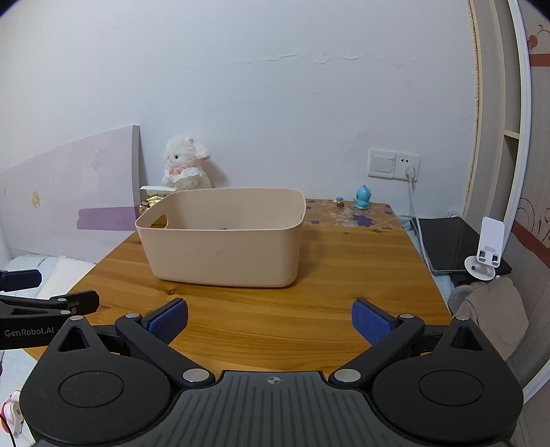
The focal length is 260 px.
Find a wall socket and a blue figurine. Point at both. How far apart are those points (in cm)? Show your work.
Wall socket: at (404, 160), depth: about 70.7 cm
Blue figurine: at (361, 199), depth: about 72.2 cm
Offset in the image plane: about 20.0 cm
Depth offset = 72.2 - 70.7 = 1.5 cm
Distance = sqrt(offset in the image plane^2 + depth offset^2) = sqrt(20.0^2 + 1.5^2) = 20.1 cm
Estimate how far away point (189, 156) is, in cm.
71.2
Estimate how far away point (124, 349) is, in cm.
7.8
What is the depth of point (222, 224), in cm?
58.2
